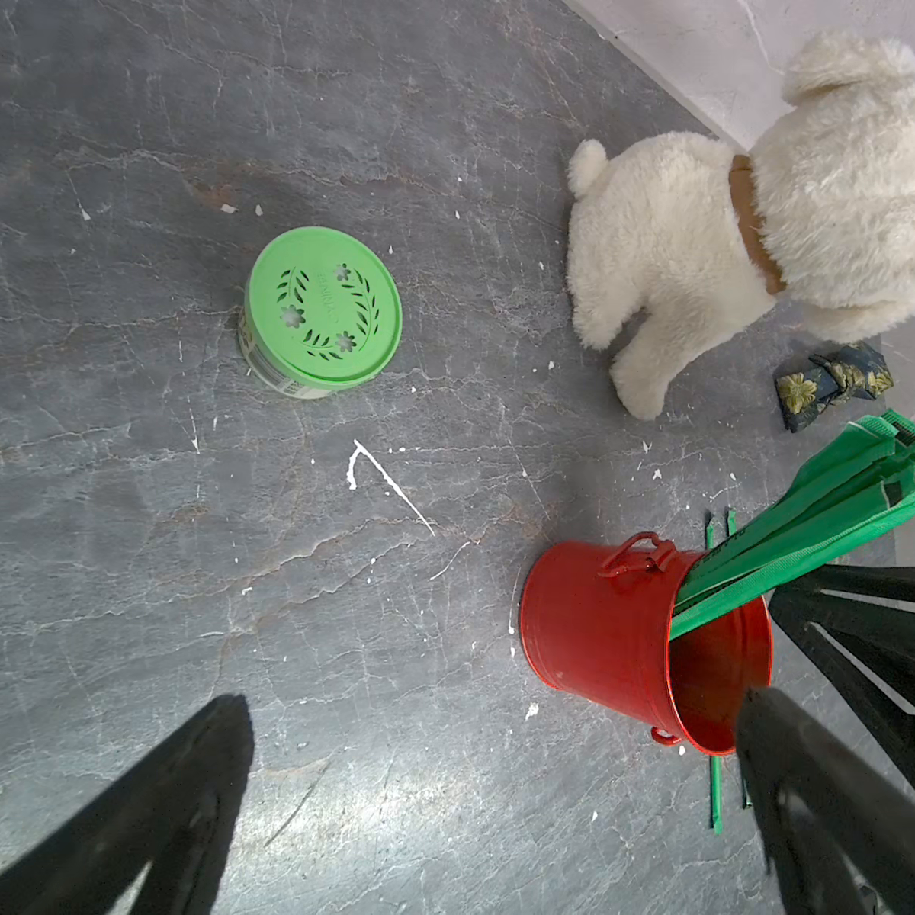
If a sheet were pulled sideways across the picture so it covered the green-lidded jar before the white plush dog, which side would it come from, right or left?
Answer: Left
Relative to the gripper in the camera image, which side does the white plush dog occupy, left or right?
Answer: Right
